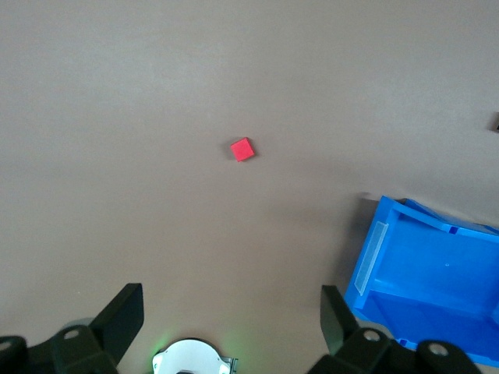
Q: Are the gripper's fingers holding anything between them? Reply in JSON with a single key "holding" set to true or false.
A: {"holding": false}
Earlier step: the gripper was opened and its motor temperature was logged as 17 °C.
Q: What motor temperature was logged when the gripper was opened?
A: The motor temperature was logged as 17 °C.
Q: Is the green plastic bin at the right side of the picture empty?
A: The plastic bin at the right is blue, not green, and the part in view looks empty.
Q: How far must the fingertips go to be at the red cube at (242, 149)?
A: 443 mm
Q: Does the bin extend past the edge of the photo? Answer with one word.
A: Yes
